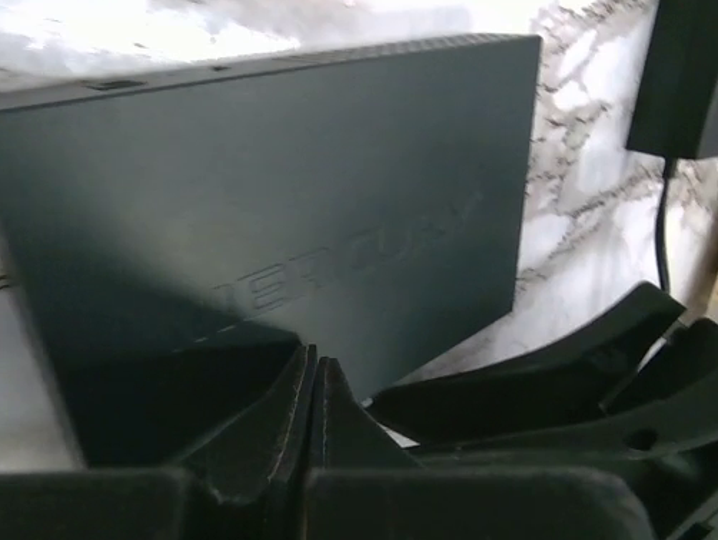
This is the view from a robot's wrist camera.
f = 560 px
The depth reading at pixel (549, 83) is 233 mm.
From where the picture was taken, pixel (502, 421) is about 213 mm away.
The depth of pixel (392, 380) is 180 mm.
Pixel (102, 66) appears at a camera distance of 119 mm.
